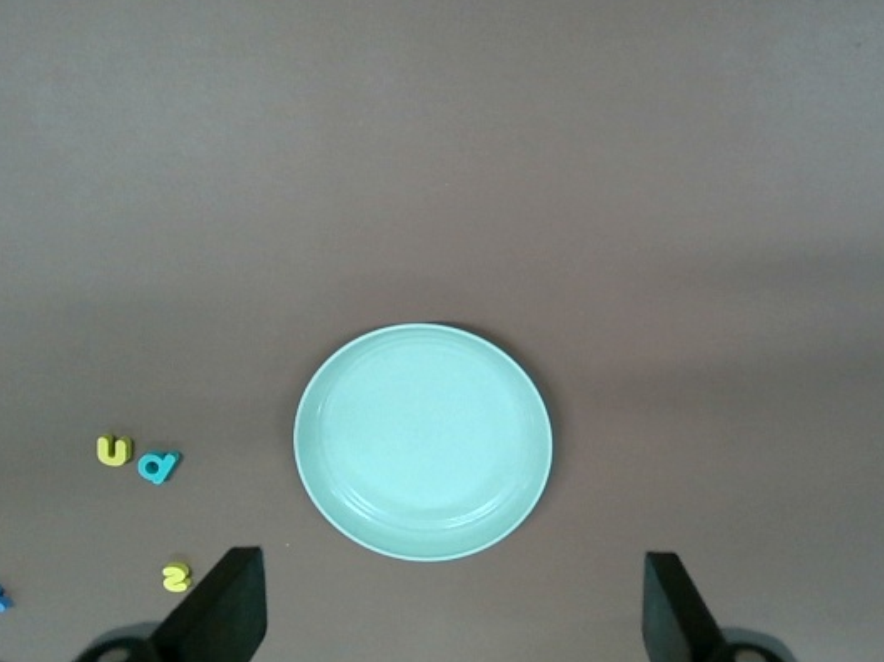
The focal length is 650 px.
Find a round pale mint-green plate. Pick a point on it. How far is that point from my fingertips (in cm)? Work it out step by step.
Where the fingertips would meet: pixel (460, 566), depth ≈ 16.4 cm
Round pale mint-green plate: pixel (422, 427), depth ≈ 51.4 cm
Ahead = object depth - fingertip depth = 51.4 - 16.4 = 35.0 cm
Right of the fingertips ≈ -5.3 cm
Down from the fingertips ≈ 1.7 cm
Straight-line distance = sqrt(ahead^2 + right^2 + down^2) = sqrt(35.0^2 + (-5.3)^2 + 1.7^2) = 35.4 cm
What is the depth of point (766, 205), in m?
0.47
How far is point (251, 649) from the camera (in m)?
0.14
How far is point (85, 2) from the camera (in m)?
0.44
